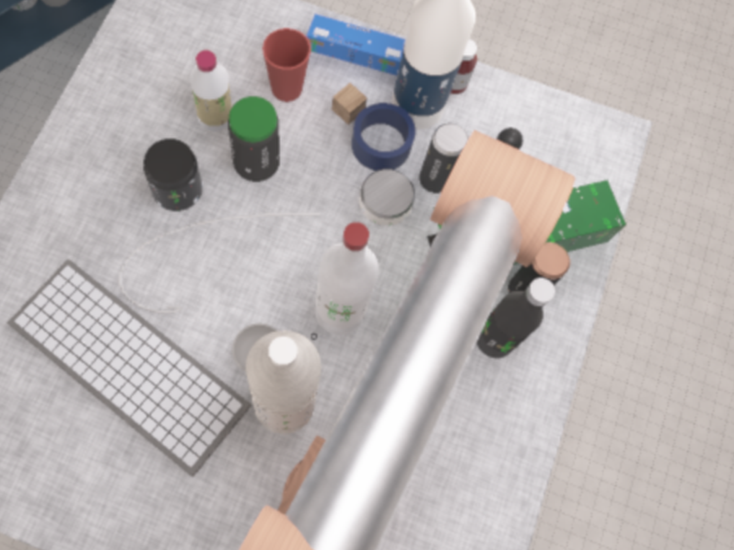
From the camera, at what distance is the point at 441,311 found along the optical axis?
0.756m

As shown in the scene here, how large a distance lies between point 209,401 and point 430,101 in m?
0.562

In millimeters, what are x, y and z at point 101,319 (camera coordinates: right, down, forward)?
(-388, 65, 1133)

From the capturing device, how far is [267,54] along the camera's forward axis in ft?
4.053

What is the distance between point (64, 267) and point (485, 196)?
0.665 meters

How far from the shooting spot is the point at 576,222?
3.925 ft

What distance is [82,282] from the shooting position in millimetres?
1150

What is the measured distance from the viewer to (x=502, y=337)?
109.6cm

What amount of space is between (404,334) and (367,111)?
0.599 meters

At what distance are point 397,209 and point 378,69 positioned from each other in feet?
0.891

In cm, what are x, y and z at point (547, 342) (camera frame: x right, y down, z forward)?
(26.9, 10.1, 120.4)

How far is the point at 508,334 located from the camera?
1074mm

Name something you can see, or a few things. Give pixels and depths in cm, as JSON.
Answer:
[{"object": "bottle", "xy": [210, 91], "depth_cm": 116.8}, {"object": "can", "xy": [386, 197], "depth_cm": 122.1}]

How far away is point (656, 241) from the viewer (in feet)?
6.979

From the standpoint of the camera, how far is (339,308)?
1053mm
